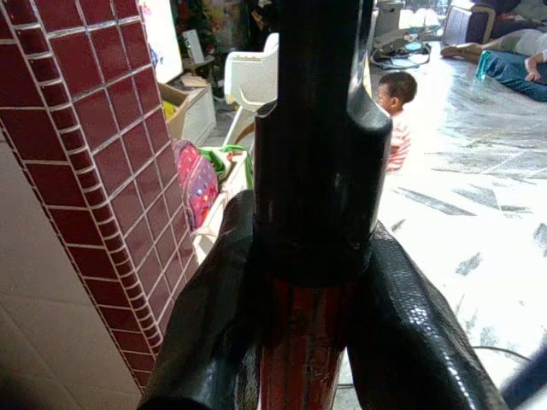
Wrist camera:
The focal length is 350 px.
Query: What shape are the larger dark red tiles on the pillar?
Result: Roughly rectangular
Query: Range to pixel x=520, y=250? Measure in inches.
Result: 46.7 inches.
Query: Who's closer to the camera, the point at x=300, y=342 or pixel x=489, y=294?
Result: The point at x=300, y=342.
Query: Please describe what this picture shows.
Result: The picture shows a black device with two dark gripper fingers in the foreground, with a tiled pillar, a white plastic chair, a bag and a small child in a room beyond.
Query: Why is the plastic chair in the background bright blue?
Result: The plastic chair in the background is white, not bright blue.
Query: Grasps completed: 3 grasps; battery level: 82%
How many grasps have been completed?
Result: Three grasps have been completed.
Query: Could you work out the distance between pixel x=496, y=203 and pixel x=489, y=294? Measure in inches.
Result: 20.7 inches.
